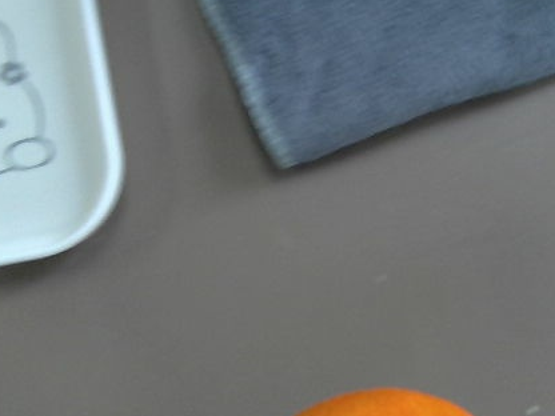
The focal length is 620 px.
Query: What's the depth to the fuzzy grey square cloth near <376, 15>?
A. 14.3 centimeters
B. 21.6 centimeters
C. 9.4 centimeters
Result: B.
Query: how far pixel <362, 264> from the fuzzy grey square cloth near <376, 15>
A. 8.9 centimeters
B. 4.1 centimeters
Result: A.
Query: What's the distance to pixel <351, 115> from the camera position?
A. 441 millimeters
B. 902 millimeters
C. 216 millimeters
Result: C.
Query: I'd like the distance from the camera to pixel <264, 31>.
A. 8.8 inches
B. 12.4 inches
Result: A.
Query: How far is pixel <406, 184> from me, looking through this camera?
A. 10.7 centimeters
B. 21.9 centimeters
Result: B.
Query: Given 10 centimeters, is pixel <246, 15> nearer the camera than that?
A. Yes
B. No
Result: B.
